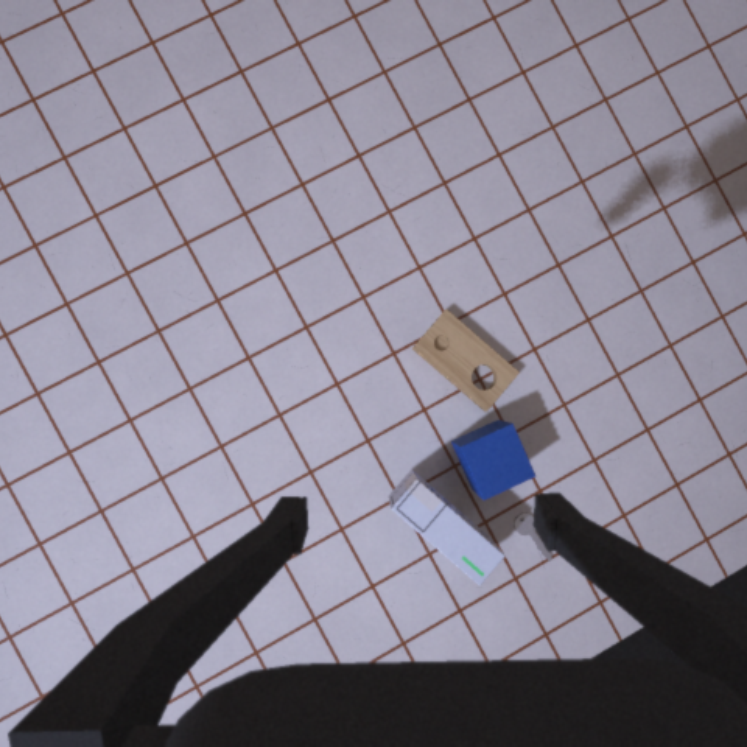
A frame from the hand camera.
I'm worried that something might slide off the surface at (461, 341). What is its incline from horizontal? ~0 degrees
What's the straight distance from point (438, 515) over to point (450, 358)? ~132 millimeters
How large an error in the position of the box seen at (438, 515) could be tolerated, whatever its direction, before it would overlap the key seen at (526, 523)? ~23 millimeters
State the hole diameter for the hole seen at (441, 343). ~13 millimeters
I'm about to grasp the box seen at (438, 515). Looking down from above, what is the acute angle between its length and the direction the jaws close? ~42 degrees
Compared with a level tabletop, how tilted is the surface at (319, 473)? ~0 degrees
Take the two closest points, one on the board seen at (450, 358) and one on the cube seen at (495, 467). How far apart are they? ~12 millimeters
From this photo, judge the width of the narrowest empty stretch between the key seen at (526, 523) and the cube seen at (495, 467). ~38 millimeters
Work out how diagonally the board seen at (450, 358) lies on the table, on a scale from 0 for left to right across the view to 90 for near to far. ~41 degrees
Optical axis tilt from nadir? ~2 degrees
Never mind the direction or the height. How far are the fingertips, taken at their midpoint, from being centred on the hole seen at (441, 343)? ~91 millimeters
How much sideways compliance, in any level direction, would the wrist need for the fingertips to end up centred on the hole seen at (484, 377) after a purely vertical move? ~98 millimeters
